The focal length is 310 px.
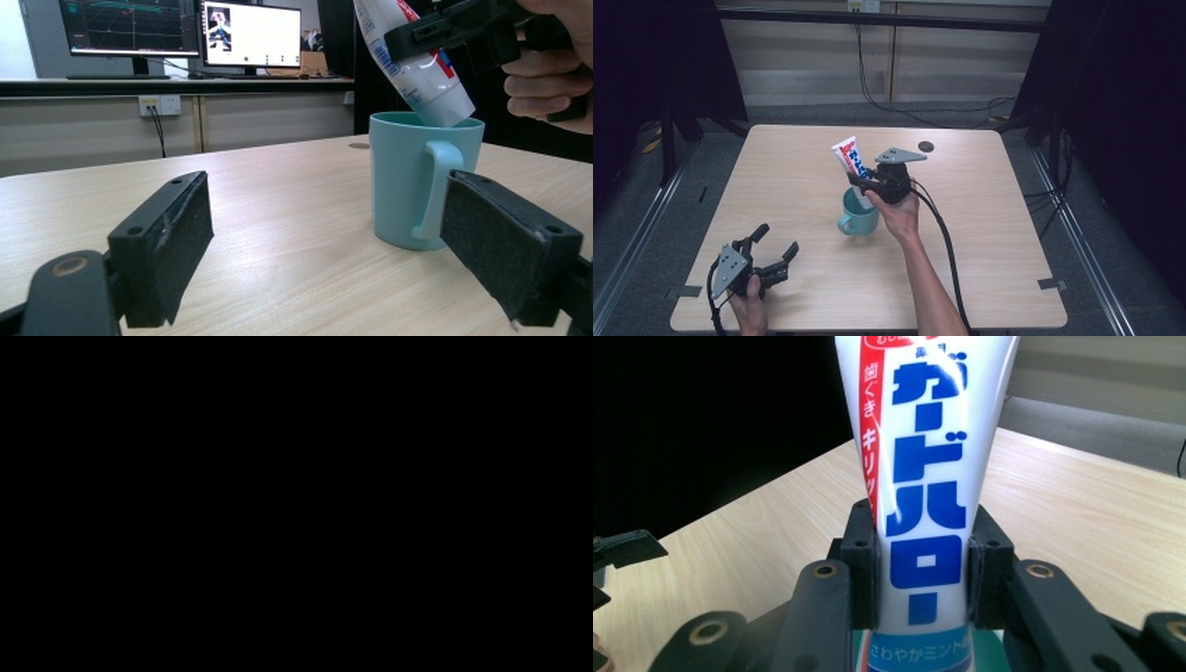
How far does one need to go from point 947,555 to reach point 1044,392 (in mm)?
1466

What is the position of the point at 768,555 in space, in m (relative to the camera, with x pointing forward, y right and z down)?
(0.325, -0.129, 0.055)

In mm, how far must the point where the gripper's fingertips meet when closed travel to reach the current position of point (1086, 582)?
205

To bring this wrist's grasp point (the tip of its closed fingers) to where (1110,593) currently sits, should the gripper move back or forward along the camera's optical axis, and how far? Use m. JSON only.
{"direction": "forward", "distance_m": 0.120}

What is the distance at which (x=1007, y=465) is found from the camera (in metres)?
0.377

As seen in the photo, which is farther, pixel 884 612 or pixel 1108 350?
pixel 1108 350

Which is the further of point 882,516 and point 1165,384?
point 1165,384

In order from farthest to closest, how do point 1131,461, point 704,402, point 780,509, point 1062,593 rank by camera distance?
point 1131,461, point 704,402, point 780,509, point 1062,593

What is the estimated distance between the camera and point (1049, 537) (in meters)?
0.281

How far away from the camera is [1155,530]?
0.269 m

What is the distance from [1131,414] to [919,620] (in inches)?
55.20

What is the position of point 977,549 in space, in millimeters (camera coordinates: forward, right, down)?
(80, 23, 12)

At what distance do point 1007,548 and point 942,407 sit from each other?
4.0 cm

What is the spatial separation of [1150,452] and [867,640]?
4.715ft

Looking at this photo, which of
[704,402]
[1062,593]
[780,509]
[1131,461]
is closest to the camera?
[1062,593]

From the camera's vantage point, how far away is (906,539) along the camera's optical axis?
8.4 centimetres

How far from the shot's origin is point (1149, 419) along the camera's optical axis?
108.0cm

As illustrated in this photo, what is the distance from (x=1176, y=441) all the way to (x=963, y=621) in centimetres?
139.0

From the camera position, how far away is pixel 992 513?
319mm

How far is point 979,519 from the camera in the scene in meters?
0.092

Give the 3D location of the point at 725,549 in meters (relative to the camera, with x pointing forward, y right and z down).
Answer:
(0.344, -0.186, 0.052)

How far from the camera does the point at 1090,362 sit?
1.121m

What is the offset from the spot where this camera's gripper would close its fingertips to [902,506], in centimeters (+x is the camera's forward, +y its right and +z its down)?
(-2.9, -0.5, -0.6)

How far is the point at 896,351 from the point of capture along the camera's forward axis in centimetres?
7.6

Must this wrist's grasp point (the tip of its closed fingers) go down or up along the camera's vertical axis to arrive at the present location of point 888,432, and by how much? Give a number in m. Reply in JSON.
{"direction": "up", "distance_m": 0.025}

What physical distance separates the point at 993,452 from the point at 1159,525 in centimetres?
18.9

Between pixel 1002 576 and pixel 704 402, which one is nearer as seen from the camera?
pixel 1002 576
